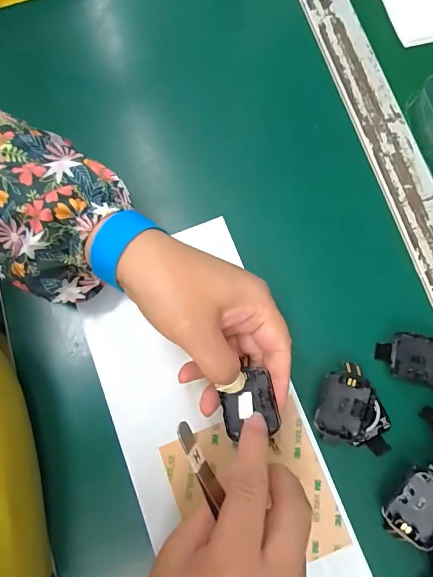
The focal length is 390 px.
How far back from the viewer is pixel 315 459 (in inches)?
10.42

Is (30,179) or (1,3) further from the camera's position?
(1,3)

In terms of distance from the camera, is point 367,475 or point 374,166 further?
point 374,166

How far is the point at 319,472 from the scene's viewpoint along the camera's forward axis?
0.262m

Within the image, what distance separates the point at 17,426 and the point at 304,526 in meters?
0.180

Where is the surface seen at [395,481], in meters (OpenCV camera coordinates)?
(0.120, 0.129, 0.261)

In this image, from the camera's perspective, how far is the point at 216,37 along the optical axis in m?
0.421

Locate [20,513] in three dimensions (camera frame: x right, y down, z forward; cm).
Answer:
(-11.5, 13.2, 22.9)

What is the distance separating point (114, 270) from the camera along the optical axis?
8.77 inches

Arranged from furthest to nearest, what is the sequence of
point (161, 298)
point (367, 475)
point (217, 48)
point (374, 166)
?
point (217, 48) > point (374, 166) > point (367, 475) > point (161, 298)

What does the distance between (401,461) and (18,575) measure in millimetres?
243

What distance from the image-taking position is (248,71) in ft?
1.498

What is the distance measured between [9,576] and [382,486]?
23.0 centimetres

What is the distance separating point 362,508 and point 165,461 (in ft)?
0.447

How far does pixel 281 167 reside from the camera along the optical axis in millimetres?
532

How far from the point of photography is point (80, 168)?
234 mm

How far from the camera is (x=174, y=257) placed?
21.8 centimetres

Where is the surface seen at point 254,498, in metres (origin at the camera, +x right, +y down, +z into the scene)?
(0.018, 0.099, 0.184)

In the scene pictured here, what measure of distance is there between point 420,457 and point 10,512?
0.837ft

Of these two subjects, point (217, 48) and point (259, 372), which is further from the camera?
point (217, 48)

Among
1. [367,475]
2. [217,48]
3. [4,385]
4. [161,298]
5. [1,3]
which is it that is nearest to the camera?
[161,298]

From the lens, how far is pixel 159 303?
0.209 metres

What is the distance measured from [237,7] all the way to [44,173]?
292mm
